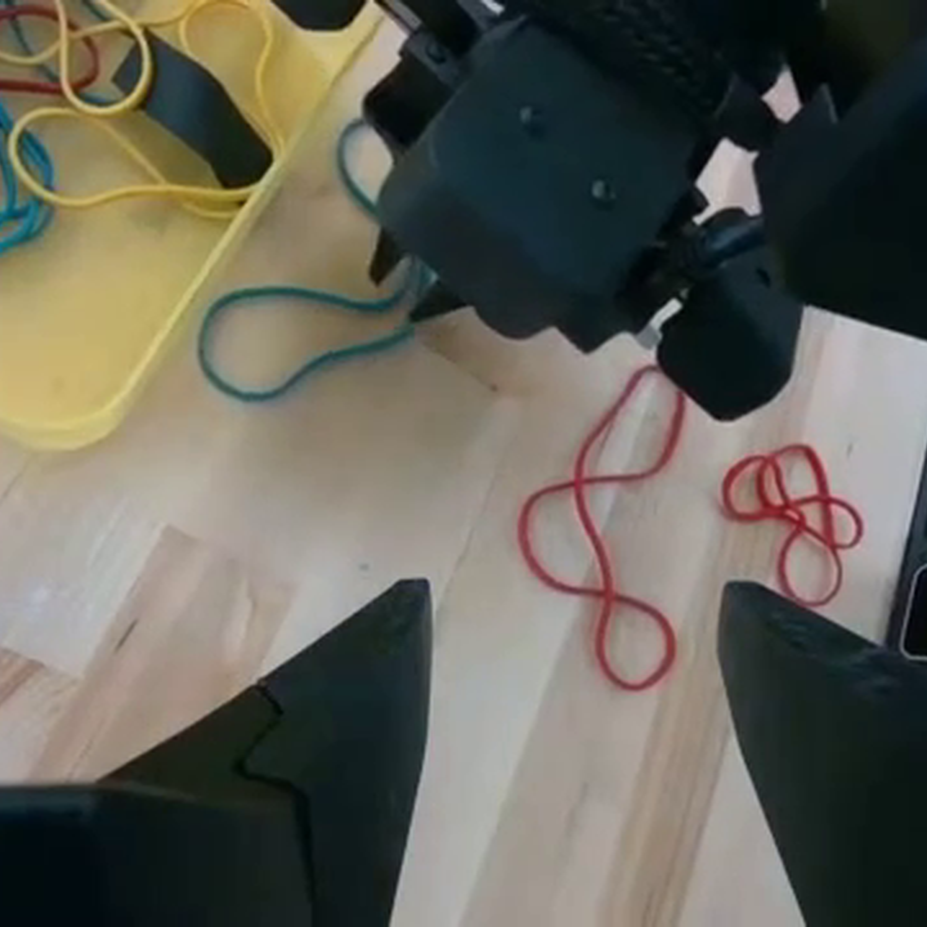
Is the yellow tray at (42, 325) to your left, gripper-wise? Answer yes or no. Yes
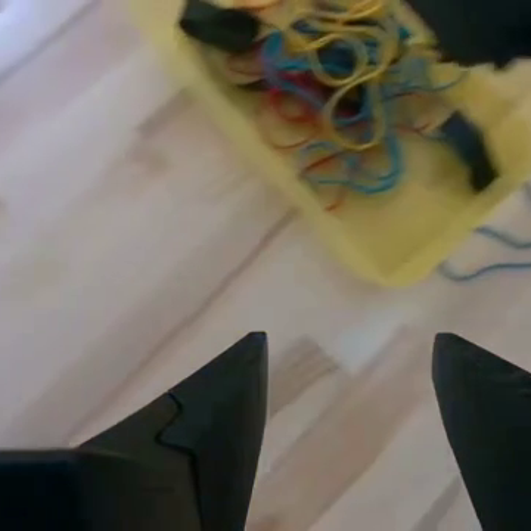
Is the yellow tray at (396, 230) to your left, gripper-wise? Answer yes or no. No
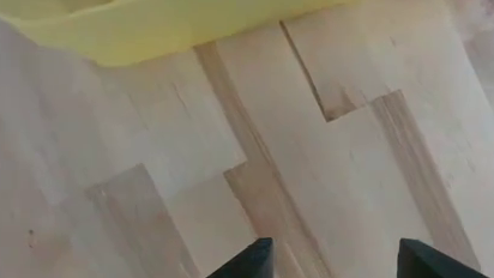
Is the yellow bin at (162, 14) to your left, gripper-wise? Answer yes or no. Yes
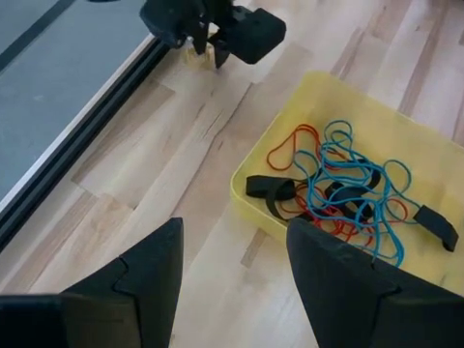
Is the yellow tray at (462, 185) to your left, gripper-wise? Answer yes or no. No
